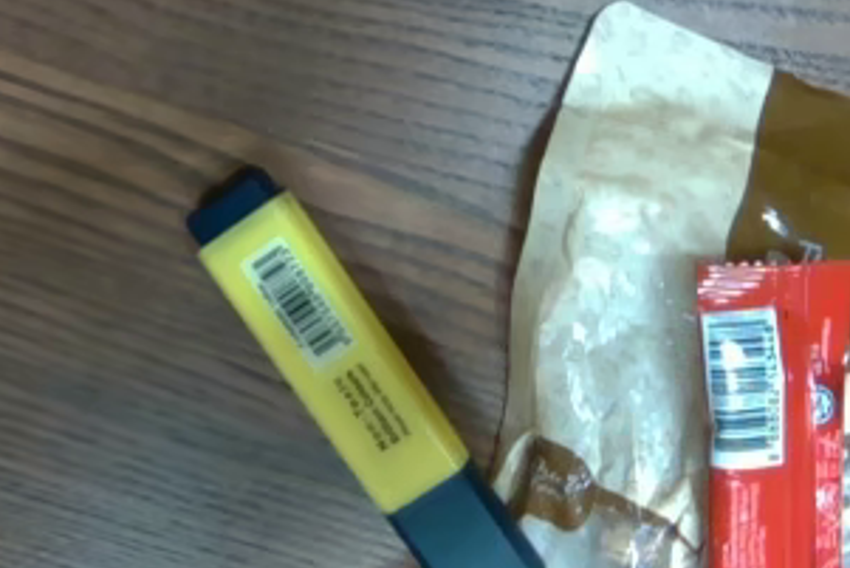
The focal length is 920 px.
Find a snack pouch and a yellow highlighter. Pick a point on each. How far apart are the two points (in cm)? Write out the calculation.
Snack pouch: at (715, 162), depth ≈ 20.3 cm
Yellow highlighter: at (269, 261), depth ≈ 20.4 cm
Difference in the image plane ≈ 10.1 cm
Depth difference = 20.4 − 20.3 = 0.1 cm
Straight-line distance = √(difference in the image plane² + depth difference²) = √(10.1² + 0.1²) = 10.1 cm
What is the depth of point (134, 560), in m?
0.236
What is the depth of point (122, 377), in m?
0.225
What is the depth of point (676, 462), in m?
0.199
